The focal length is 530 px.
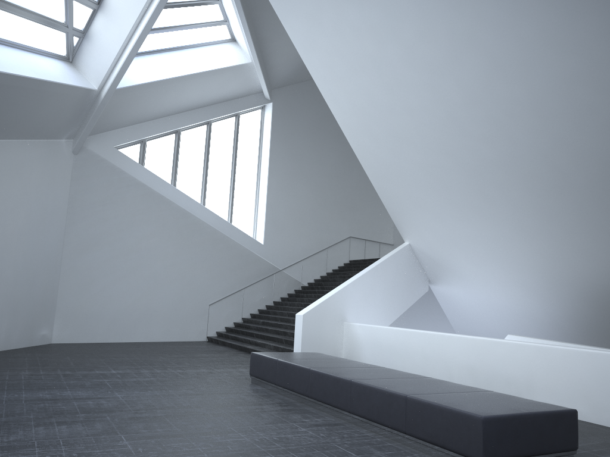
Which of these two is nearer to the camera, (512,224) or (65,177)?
(512,224)

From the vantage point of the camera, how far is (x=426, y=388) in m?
6.80

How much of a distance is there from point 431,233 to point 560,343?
6.39 metres

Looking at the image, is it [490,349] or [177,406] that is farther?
[490,349]

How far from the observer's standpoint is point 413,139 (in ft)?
41.3

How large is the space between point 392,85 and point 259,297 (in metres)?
11.3

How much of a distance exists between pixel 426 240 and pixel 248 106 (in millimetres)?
8991

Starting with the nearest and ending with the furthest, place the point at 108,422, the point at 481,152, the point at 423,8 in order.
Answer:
the point at 108,422, the point at 423,8, the point at 481,152

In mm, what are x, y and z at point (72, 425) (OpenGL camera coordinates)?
(-2727, -2315, -6193)

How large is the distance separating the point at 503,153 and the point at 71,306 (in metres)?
12.5

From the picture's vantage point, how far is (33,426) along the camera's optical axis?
6050 mm

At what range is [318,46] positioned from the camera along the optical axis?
41.2ft

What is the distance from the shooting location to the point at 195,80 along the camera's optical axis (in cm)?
1724

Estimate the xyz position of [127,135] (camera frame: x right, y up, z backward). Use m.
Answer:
(-5.73, 2.99, -17.07)

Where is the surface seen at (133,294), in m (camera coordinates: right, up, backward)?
(-5.49, -2.10, -16.88)

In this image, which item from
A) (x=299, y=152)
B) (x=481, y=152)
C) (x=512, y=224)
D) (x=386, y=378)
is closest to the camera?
(x=386, y=378)

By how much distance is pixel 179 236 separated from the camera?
18.2 m

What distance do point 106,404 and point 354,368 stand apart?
3.75m

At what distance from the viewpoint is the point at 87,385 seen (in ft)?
28.9

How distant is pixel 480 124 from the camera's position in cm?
1035

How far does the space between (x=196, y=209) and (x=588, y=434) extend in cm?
1430

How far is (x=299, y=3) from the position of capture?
465 inches
